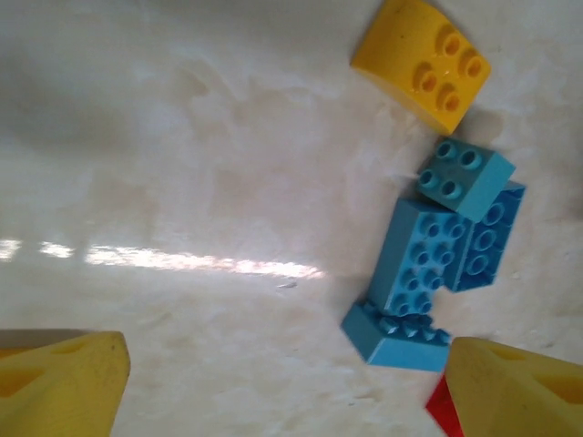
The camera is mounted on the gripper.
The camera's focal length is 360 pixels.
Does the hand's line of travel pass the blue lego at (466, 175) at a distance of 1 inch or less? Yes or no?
no

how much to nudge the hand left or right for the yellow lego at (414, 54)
right: 2.0 inches

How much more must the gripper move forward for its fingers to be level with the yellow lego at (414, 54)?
3.5 inches

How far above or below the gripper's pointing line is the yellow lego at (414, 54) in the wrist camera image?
up: 2.7 inches

